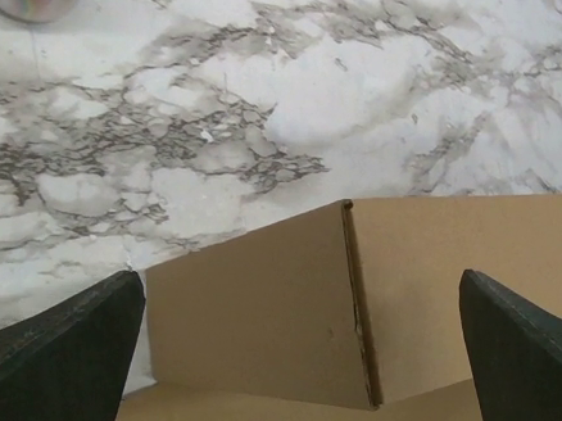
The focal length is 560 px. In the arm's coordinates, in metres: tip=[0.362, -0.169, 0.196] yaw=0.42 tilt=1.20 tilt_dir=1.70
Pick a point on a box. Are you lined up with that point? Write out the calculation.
Box: pixel (299, 345)
Spot straight below the gripper: (105, 312)
Error right in the image ~ 0.023 m
Error up in the image ~ -0.017 m
Image right, in the arm's axes = (cos(yaw), sin(yaw)) = (cos(0.42), sin(0.42)) = (0.913, 0.408)
Image up, in the arm's axes = (-sin(yaw), cos(yaw)) = (-0.408, 0.913)
Move = error right * image right + error up * image up = 0.023 * (0.913, 0.408) + (-0.017) * (-0.408, 0.913) = (0.028, -0.006) m
Target = tip + move = (0.362, -0.169) + (0.028, -0.006) = (0.390, -0.175) m
Distance to move = sqrt(0.028**2 + (-0.006)**2) = 0.029 m
Lined up (within 0.02 m)? 0.029 >= 0.02, so no
